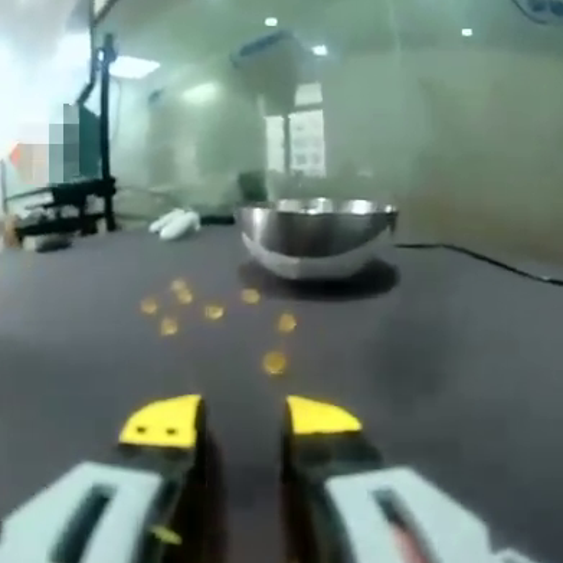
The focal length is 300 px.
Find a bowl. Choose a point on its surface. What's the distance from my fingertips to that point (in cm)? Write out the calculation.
Where the fingertips would meet: pixel (269, 384), depth ≈ 12.8 cm
Bowl: pixel (303, 238), depth ≈ 27.8 cm
Forward = object depth - fingertip depth = 27.8 - 12.8 = 15.0 cm
Right of the fingertips ≈ 4.4 cm
Down from the fingertips ≈ -7.6 cm
Total distance = √(forward² + right² + down²) = √(15.0² + 4.4² + (-7.6)²) = 17.4 cm
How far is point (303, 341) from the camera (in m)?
0.223
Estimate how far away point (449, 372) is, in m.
0.160
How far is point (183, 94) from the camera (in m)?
1.028
